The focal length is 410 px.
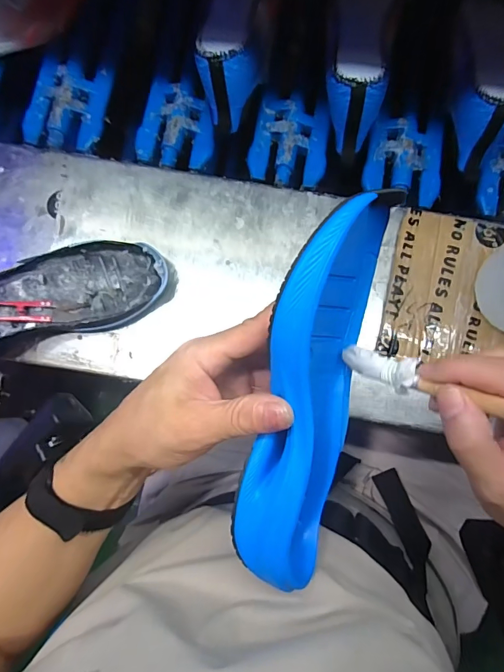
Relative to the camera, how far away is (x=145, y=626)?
22.8 cm

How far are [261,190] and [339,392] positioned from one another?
269 millimetres

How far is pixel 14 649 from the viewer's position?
1.009 ft

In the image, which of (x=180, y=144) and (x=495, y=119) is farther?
(x=180, y=144)

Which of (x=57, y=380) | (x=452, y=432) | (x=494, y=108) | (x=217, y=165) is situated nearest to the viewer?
(x=452, y=432)

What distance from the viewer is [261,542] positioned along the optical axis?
0.788 ft

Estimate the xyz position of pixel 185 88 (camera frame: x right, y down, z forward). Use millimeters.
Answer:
(-82, -311, 523)

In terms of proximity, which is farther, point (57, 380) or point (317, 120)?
point (57, 380)

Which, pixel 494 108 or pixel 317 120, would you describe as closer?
pixel 494 108

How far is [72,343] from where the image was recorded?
44.6 centimetres

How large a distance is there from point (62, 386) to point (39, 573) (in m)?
0.37

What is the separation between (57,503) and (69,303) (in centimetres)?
21.5

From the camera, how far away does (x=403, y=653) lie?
24.3 cm

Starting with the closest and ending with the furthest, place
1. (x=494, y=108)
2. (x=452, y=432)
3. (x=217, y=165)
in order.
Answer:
(x=452, y=432), (x=494, y=108), (x=217, y=165)

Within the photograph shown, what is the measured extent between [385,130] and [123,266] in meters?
0.36

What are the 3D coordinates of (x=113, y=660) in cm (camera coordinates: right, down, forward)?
(-6.9, 16.2, 20.6)

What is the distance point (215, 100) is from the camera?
0.46 meters

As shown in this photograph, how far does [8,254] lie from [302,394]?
393 mm

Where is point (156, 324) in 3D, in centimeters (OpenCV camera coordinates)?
(-10.2, -1.2, 44.6)

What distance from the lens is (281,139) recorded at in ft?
1.65

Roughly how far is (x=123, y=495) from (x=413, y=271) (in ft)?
1.14

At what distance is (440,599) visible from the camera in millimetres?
446

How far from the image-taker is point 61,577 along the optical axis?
30.9 cm
